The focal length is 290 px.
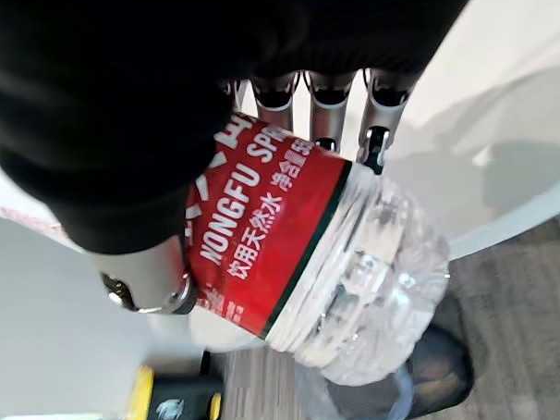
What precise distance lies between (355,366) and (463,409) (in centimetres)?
67.4

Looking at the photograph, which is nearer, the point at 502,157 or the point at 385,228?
the point at 385,228

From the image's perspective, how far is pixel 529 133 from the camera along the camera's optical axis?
16.1cm

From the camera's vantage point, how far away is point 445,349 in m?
0.54

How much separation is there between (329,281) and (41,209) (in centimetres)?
10.3

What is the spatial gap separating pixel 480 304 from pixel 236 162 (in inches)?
27.62

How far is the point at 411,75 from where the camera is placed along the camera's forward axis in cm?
8.5

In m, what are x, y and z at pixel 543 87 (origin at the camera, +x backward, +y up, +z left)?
(-0.152, 0.061, -0.132)

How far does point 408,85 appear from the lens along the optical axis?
0.10 metres

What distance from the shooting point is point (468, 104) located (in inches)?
7.41

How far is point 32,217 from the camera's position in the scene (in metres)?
0.10

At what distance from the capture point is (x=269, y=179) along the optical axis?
9.2cm

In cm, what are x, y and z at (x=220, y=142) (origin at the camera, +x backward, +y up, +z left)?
(-9.2, 2.2, 1.9)

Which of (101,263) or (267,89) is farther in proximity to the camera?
(267,89)

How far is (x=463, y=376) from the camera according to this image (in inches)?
21.31

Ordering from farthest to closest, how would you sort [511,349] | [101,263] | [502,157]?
[511,349]
[502,157]
[101,263]

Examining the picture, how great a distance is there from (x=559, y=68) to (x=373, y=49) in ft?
0.48

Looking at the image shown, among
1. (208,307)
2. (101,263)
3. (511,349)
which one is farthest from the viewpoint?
(511,349)

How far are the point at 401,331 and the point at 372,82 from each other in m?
0.09

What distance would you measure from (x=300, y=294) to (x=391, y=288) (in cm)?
3.0

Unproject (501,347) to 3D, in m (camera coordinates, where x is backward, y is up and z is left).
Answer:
(-0.554, -0.262, -0.421)

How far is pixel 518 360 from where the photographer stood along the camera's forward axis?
20.74 inches
